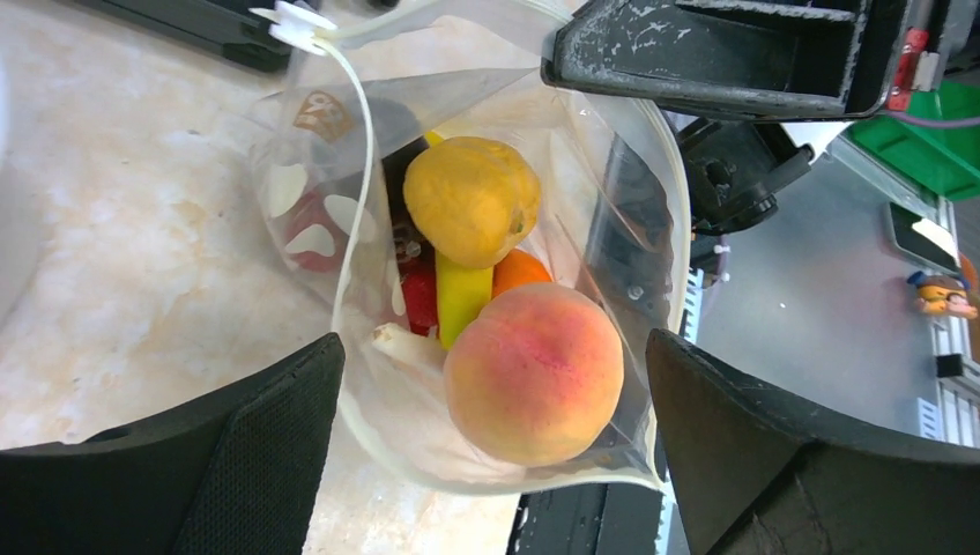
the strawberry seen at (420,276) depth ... 274 millimeters
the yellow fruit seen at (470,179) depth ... 220 millimeters
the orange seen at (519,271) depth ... 270 millimeters
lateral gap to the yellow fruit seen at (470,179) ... Left: 12 millimeters
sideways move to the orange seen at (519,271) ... Right: 11 millimeters
